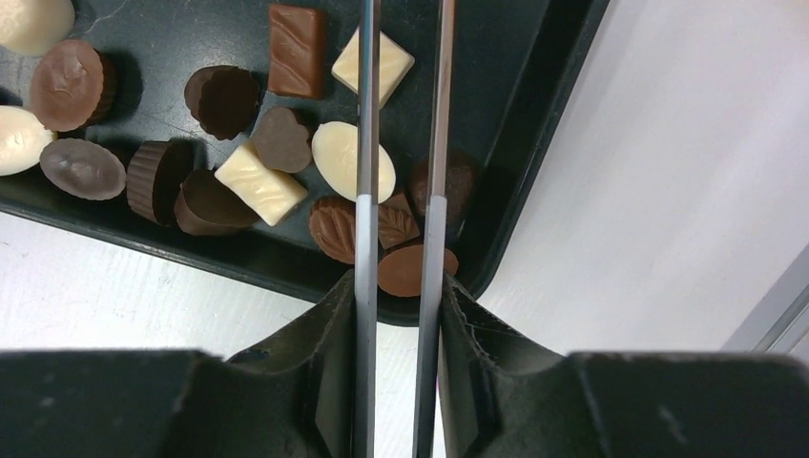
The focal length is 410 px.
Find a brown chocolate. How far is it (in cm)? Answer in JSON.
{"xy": [74, 73], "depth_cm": 16.0}
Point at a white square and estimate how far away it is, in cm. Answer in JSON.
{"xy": [397, 61], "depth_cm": 16.1}
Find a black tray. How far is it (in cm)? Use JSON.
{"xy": [524, 40], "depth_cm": 17.3}
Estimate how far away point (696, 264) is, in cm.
20.4
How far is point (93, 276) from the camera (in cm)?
20.1
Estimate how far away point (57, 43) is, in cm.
16.9
